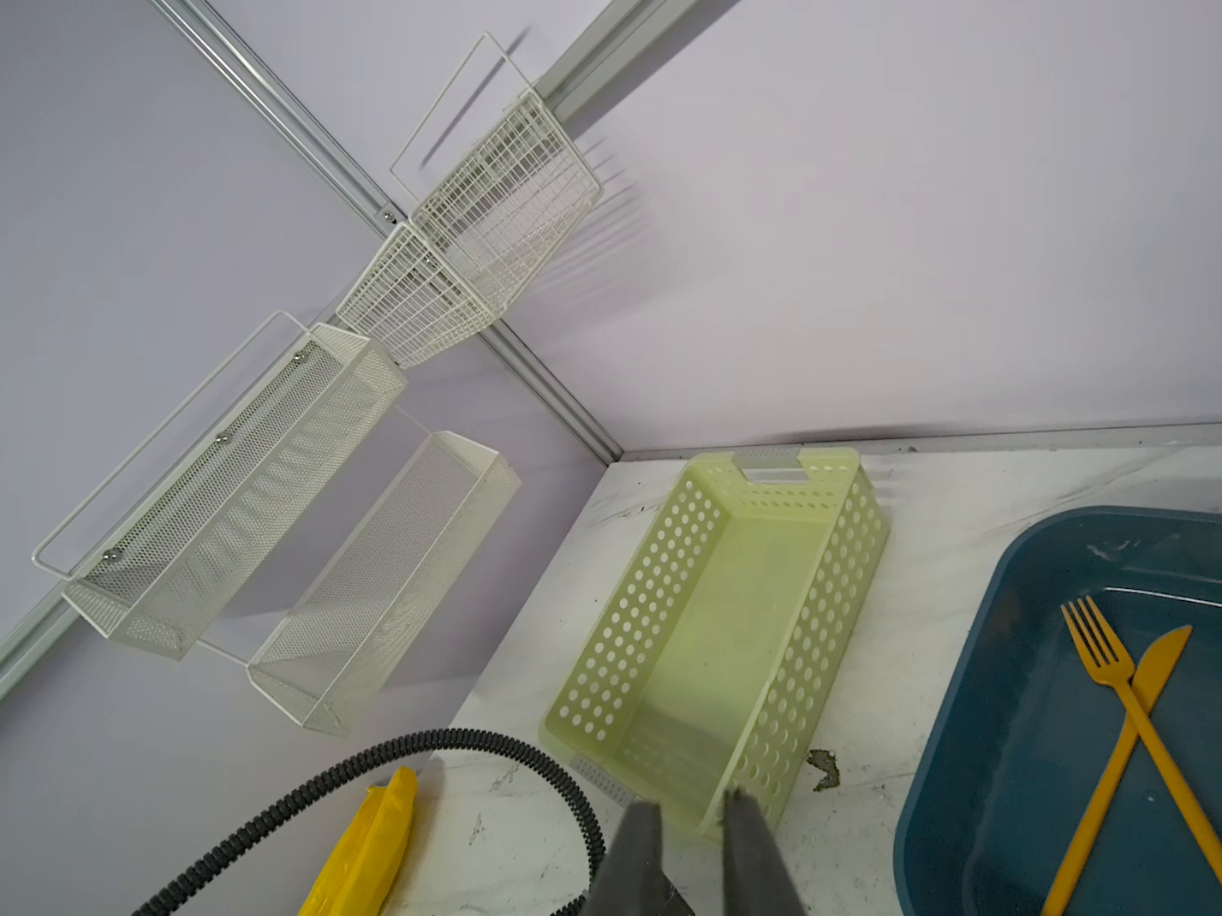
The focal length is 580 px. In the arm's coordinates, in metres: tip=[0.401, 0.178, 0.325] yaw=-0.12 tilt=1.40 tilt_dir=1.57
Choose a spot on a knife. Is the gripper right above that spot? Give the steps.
Knife: at (1165, 651)
Spot straight below the gripper: below the picture
Gap right in the picture ≈ 0.125 m
Gap up in the picture ≈ 0.155 m
Picture right, in the arm's axes = (cos(yaw), sin(yaw)) = (cos(-0.12), sin(-0.12)) = (0.993, -0.120)
Picture up, in the arm's axes = (-sin(yaw), cos(yaw)) = (0.120, 0.993)
Move = gap right × picture right + gap up × picture up = 0.125 × (0.993, -0.120) + 0.155 × (0.120, 0.993) = (0.143, 0.139) m
New position = tip + move = (0.401, 0.178) + (0.143, 0.139) = (0.544, 0.317) m
Distance to move = √(0.143² + 0.139²) = 0.199 m
Lined up (within 0.02 m)? 0.199 ≥ 0.02, so no
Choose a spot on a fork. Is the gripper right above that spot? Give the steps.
Fork: at (1101, 651)
Spot straight below the gripper: below the picture
Gap right in the picture ≈ 0.099 m
Gap up in the picture ≈ 0.166 m
Picture right, in the arm's axes = (cos(yaw), sin(yaw)) = (cos(-0.12), sin(-0.12)) = (0.993, -0.120)
Picture up, in the arm's axes = (-sin(yaw), cos(yaw)) = (0.120, 0.993)
Move = gap right × picture right + gap up × picture up = 0.099 × (0.993, -0.120) + 0.166 × (0.120, 0.993) = (0.118, 0.153) m
New position = tip + move = (0.401, 0.178) + (0.118, 0.153) = (0.519, 0.331) m
Distance to move = √(0.118² + 0.153²) = 0.193 m
Lined up (within 0.02 m)? 0.193 ≥ 0.02, so no
